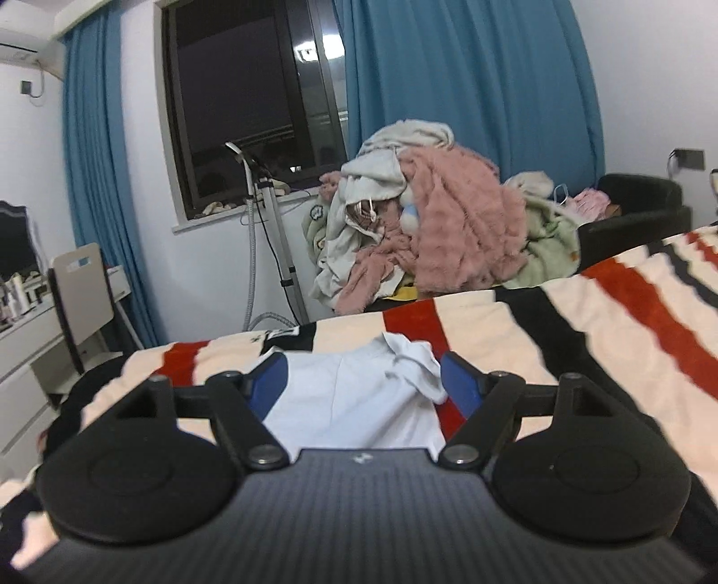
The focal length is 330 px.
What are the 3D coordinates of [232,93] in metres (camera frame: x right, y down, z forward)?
(-0.754, -1.051, 1.580)

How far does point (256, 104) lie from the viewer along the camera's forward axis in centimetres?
161.5

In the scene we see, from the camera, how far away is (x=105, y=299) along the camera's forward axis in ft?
3.85

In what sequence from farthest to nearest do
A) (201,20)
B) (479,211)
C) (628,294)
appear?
(201,20), (479,211), (628,294)

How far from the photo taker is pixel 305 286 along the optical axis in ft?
5.14

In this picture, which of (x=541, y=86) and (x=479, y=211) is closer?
(x=479, y=211)

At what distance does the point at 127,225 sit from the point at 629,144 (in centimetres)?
288.3

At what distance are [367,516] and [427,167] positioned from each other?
1090 millimetres

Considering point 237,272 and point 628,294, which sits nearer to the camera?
point 628,294

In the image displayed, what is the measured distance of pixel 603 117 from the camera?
1.42m

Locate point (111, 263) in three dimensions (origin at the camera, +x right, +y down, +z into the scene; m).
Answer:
(-1.499, -0.087, 1.561)

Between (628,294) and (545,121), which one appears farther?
(545,121)

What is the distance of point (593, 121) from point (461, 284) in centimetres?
149.9

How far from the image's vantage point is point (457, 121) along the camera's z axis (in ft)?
4.89

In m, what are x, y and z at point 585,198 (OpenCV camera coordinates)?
(1.015, -0.368, 1.256)

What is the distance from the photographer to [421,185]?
1034 mm

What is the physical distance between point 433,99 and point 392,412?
1558 millimetres

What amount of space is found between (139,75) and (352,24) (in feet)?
4.29

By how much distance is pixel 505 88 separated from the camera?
4.680 ft

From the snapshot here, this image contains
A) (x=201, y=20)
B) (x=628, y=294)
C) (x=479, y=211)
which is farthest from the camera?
(x=201, y=20)

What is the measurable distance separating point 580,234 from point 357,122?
1086 millimetres

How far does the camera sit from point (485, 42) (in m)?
1.32

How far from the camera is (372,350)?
1.545ft
